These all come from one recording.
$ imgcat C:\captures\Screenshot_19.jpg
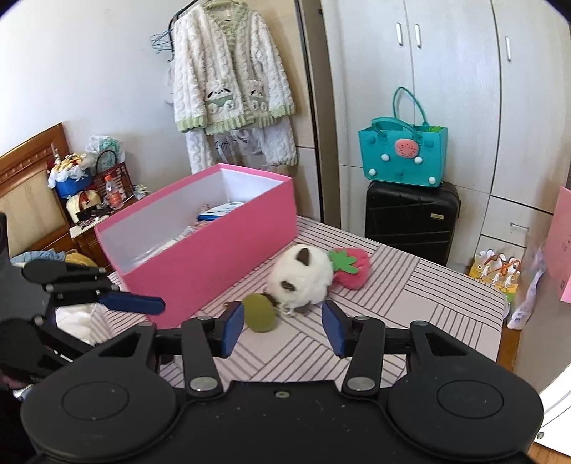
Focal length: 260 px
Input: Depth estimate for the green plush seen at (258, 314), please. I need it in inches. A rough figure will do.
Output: About 12in.
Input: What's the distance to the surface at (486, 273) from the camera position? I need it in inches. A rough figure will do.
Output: About 34in.
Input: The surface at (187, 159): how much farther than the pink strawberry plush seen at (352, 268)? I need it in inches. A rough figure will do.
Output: About 52in.
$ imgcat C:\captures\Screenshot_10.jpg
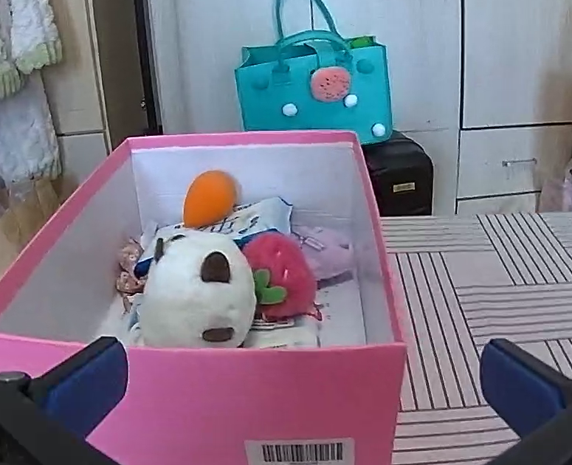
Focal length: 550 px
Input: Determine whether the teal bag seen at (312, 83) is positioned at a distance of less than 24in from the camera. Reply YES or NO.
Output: NO.
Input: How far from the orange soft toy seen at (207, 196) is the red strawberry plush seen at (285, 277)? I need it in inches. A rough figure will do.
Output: About 5in.
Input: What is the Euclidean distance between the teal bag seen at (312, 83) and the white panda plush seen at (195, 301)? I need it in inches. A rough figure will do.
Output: About 31in.
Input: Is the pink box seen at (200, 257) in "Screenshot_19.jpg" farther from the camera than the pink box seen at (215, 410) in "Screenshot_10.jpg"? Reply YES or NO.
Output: YES.
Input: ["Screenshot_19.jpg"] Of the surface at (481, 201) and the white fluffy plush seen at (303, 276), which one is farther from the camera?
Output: The surface at (481, 201).
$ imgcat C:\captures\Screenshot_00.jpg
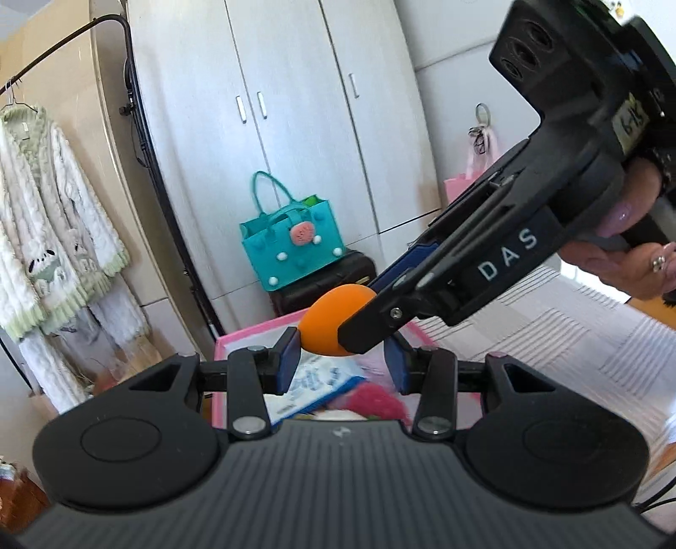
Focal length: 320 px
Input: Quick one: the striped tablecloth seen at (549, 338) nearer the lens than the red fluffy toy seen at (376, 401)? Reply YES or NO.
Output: NO.
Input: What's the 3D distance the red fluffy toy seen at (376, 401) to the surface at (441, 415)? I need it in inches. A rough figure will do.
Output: About 9in.
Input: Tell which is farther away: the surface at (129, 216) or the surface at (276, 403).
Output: The surface at (129, 216).
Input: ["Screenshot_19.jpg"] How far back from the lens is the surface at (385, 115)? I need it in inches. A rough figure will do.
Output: About 36in.
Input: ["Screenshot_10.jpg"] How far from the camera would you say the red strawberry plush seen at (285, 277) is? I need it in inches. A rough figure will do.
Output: About 14in.
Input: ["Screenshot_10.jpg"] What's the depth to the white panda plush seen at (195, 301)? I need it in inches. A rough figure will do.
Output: About 12in.
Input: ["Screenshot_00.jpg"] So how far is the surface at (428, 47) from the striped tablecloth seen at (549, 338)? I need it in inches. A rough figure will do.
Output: About 47in.
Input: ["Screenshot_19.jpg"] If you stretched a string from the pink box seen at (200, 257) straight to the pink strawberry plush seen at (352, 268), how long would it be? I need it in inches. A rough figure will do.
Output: About 8in.
